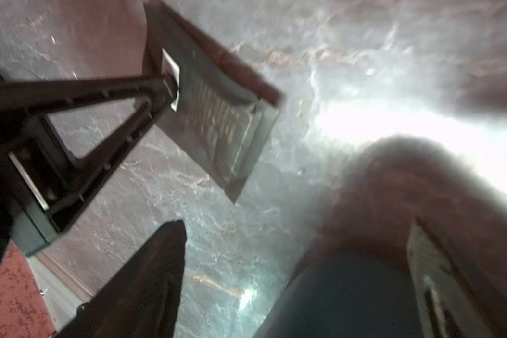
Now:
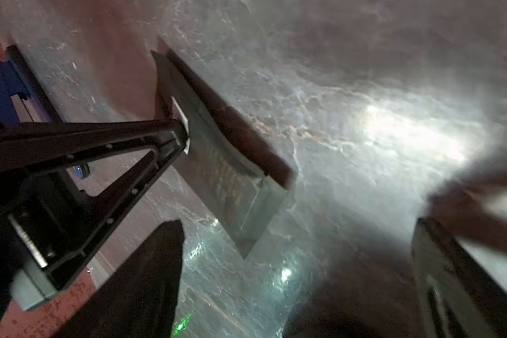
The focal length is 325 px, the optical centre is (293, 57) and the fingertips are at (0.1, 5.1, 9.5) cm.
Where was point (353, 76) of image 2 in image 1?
out of view
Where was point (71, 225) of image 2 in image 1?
[67, 175]
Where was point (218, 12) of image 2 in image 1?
out of view
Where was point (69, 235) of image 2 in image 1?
[66, 182]
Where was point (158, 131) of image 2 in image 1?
[152, 80]
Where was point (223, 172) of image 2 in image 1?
[216, 110]
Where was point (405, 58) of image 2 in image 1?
out of view
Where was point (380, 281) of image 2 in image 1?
[392, 186]
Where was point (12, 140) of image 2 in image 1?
[6, 89]
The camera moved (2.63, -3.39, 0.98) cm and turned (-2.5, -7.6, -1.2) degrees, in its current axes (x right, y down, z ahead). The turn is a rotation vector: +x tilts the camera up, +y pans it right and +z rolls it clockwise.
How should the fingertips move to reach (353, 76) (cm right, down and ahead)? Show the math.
Match in image 1: out of view, so can't triangulate
Estimated depth ≈ 10.0 cm
Right of the camera = (x - centre x) × depth / focal length = (353 - 293) × 10.0 / 325 = 1.8 cm
Down from the camera = (y - centre y) × depth / focal length = (76 - 57) × 10.0 / 325 = 0.6 cm
Offset = (right, down, depth) - fingertips = (1.8, 0.6, 10.0) - (0.1, 5.1, 9.5) = (1.7, -4.5, 0.5) cm
If I closed now, would that point be between the fingertips? no
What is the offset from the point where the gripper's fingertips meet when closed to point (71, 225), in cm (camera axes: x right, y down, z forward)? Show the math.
Match in image 1: (67, 175)
Lens distortion: small
Corrected for the turn = (67, 175) rotated by (2.5, 7.6, 1.2) degrees = (126, 147)
Shift in y = 147 - 225 = -78 px
Pixels from centre = 147 - 57 = 90 px
Depth = (focal length × move down - pixels from centre × move ahead) / shift = (325 × (-3.39) - 90 × 0.98) / (-78) = (-1101.75 - 88.2) / (-78) = -1189.95 / (-78) = 15.3 cm
Right of the camera ≈ -10.5 cm
Down from the camera ≈ 7.4 cm
Offset = (right, down, depth) - fingertips = (-10.5, 7.4, 15.3) - (0.1, 5.1, 9.5) = (-10.6, 2.3, 5.8) cm
If I closed now, would that point be between the fingertips? no
